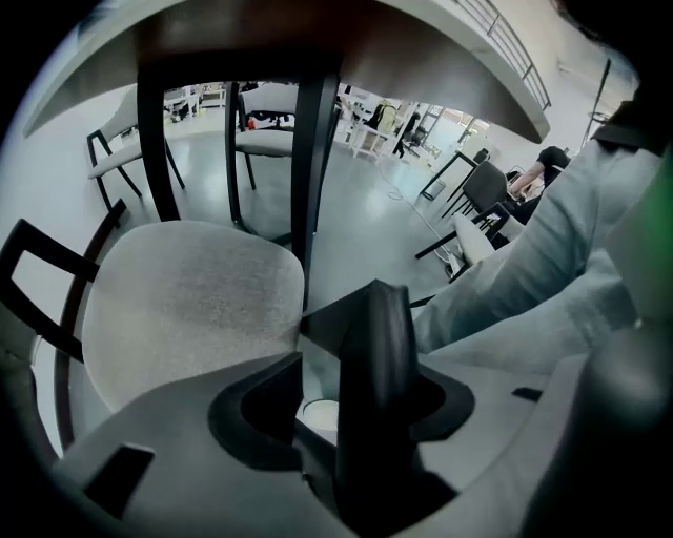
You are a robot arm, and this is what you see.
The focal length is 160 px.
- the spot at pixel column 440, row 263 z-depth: 1.156 metres
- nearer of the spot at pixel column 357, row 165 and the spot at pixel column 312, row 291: The spot at pixel column 312, row 291
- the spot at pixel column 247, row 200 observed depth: 0.896 metres
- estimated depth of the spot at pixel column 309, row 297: 0.705 metres
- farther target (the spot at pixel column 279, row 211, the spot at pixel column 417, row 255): The spot at pixel column 417, row 255
